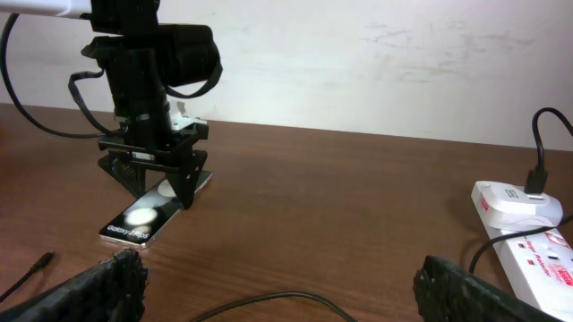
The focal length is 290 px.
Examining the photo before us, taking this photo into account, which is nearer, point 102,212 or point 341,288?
point 341,288

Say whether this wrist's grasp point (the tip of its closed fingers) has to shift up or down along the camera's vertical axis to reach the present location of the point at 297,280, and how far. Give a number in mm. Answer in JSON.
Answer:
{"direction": "down", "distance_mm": 87}

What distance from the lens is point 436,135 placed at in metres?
0.577

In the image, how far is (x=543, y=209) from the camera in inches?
11.77

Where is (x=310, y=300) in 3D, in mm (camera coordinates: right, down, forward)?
(25, 133, 272)

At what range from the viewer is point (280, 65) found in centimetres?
59.0

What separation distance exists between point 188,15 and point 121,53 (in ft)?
1.182

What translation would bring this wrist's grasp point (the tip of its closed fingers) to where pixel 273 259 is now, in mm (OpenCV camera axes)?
(-11, 74, 222)

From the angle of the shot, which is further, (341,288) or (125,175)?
(125,175)

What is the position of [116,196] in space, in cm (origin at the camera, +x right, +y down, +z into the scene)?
(-24.6, 5.3, 42.5)

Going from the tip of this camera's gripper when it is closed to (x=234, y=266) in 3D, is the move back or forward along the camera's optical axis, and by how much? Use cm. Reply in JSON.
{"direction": "forward", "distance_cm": 21.4}

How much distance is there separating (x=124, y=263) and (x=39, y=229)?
1.277ft

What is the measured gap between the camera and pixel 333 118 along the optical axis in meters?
0.614

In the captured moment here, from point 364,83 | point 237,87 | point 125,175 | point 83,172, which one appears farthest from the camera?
point 237,87

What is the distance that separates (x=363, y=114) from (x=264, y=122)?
217 millimetres

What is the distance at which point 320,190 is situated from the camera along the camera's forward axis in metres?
0.433

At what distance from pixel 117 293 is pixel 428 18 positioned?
57.5 cm

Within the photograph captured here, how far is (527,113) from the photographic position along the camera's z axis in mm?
518

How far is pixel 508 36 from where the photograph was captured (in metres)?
0.473

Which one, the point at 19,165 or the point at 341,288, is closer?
the point at 341,288

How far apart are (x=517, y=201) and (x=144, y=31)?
0.415m

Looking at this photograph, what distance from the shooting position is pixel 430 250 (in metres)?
0.325

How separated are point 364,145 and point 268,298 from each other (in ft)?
1.219

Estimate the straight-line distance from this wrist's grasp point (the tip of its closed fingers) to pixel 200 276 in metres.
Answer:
0.237

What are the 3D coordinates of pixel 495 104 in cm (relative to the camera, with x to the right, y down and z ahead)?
(38.6, -10.2, 52.4)

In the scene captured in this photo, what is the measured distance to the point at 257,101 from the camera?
2.094 ft

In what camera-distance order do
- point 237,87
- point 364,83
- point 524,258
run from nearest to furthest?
point 524,258 → point 364,83 → point 237,87
